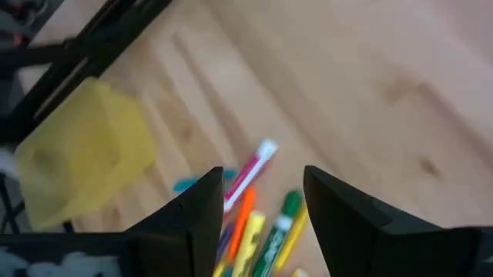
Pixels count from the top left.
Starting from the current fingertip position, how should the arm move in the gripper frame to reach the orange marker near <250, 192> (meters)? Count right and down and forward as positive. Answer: -0.005, +0.103, +0.149
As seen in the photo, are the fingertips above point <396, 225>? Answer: yes
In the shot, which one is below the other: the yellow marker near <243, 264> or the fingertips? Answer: the yellow marker near <243, 264>
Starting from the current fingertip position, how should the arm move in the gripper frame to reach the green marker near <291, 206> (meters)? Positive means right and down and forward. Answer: +0.038, +0.105, +0.126
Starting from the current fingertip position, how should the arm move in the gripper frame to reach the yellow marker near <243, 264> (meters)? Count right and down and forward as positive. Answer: -0.012, +0.172, +0.113
